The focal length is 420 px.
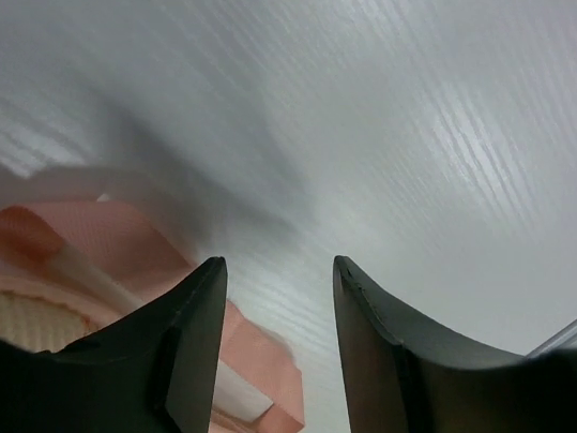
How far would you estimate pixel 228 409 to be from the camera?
0.218 m

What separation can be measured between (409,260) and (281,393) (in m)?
0.098

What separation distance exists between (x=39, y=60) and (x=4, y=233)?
2.19 inches

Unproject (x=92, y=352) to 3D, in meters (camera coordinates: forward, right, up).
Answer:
(0.066, -0.032, -0.022)

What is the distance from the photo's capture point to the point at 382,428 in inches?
3.10

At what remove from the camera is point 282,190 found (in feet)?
0.489

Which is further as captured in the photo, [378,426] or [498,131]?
[498,131]

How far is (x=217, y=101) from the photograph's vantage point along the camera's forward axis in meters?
0.123

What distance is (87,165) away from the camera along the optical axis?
12.2cm

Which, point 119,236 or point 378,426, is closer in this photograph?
point 378,426

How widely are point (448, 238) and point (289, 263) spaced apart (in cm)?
7.7

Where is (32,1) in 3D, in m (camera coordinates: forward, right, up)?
(0.095, -0.060, 0.051)

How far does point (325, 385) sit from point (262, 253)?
0.363 ft

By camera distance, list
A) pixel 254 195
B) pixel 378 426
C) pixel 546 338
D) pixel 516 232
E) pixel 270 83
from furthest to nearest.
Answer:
pixel 546 338, pixel 516 232, pixel 254 195, pixel 270 83, pixel 378 426

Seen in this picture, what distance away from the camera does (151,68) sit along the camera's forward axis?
11.2 cm

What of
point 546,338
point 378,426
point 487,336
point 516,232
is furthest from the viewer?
point 546,338

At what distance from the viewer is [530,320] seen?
0.887ft

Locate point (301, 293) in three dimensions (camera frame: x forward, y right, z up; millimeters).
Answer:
(183, 5, -33)

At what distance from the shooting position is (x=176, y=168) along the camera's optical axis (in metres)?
0.132

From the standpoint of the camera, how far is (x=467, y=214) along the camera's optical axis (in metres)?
0.188

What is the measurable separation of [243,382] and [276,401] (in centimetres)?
2.5

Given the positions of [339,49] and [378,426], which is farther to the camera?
[339,49]

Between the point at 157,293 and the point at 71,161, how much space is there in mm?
60
